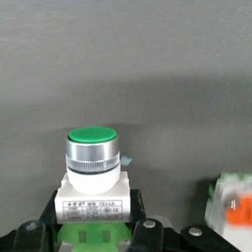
**Question:** ok so the green button located at (92, 179) and the spot at (4, 27), which one is further away from the camera in this shot
Return JSON.
**Answer:** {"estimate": "spot at (4, 27)"}

**Question:** Using depth, how far is the spot at (202, 61) from the green button located at (92, 179) in m? Roughly is fine. Return JSON.
**Answer:** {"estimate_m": 0.10}

**Question:** Tell me the distance from the viewpoint to the spot at (103, 31). (Unit: m) Roughly is fine. Return JSON.
**Answer:** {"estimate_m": 0.15}

